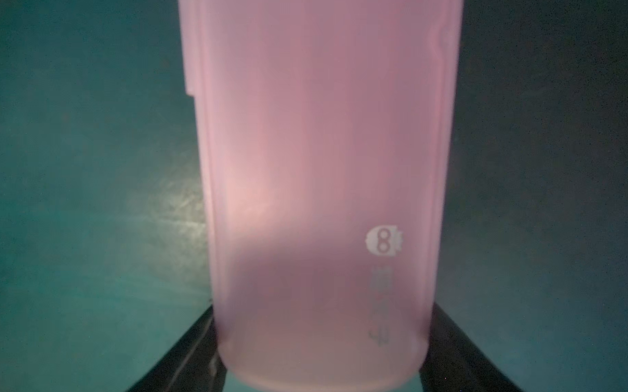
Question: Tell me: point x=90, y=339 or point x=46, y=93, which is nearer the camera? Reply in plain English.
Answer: The closer one is point x=46, y=93.

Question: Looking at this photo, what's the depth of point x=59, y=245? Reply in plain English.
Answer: Its depth is about 9.1 cm.

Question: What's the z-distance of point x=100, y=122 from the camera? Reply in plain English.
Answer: It's 8.2 cm away.

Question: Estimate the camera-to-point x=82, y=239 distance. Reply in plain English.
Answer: 9.2 cm.

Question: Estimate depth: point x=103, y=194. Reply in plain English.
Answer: I'd say 8.8 cm.

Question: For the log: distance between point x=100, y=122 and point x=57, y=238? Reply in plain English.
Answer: That's roughly 4.8 cm.

